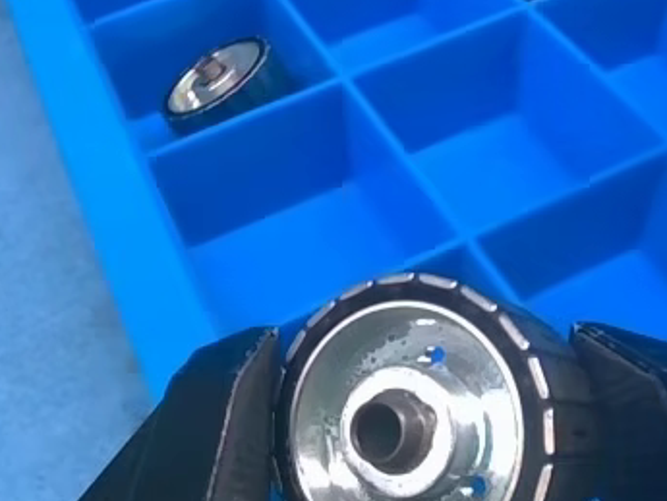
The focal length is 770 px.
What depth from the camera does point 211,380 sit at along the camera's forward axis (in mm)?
87

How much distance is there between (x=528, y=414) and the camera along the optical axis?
88 mm

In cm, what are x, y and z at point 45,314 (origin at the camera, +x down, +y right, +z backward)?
(1.7, -7.7, -20.4)

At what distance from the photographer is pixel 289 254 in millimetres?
192

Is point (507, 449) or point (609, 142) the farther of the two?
point (609, 142)

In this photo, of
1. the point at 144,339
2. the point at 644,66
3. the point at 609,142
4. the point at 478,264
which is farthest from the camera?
the point at 644,66

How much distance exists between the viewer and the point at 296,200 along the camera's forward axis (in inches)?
7.89

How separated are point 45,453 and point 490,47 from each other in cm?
14.9

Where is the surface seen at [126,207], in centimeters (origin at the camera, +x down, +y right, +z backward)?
(-0.8, -3.9, -14.5)

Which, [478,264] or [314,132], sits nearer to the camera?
[478,264]

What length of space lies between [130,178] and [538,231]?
0.278ft

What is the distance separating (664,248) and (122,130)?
0.122 metres

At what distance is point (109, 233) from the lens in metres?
0.142

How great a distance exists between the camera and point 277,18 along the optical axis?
0.210 meters

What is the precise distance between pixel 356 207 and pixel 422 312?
3.98 inches

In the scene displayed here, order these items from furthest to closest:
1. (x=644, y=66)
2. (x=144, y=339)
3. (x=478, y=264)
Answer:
(x=644, y=66) > (x=478, y=264) > (x=144, y=339)

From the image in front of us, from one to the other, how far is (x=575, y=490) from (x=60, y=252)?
0.549 ft

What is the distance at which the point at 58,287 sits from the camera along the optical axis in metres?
0.209

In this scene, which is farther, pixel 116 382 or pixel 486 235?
pixel 116 382

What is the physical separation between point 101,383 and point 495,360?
0.410ft

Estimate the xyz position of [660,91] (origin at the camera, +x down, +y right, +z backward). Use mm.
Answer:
(-44, 91, -211)

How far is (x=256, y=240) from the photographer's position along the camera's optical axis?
0.196 meters

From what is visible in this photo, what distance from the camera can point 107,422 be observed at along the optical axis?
0.182 meters
